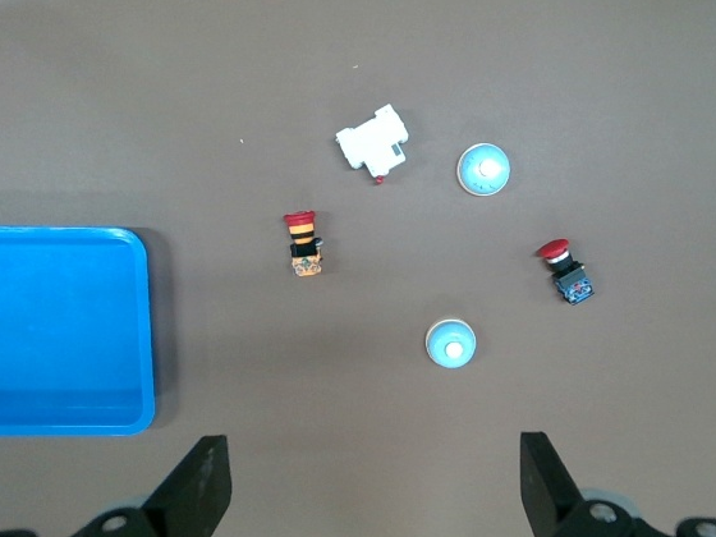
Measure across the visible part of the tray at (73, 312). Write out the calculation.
Physical size ≈ 26.0 cm
Edge pixels: (74, 228), (74, 434)
Size in the image = 434 - 228 = 206 px
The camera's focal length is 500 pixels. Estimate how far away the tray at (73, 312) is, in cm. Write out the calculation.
Distance = focal length · physical size / size in the image = 500 · 26.0 / 206 = 63.1 cm
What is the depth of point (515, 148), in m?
0.616
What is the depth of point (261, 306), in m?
0.635
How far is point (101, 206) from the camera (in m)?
0.616
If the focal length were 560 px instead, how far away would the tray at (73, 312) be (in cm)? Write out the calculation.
Distance = focal length · physical size / size in the image = 560 · 26.0 / 206 = 70.7 cm
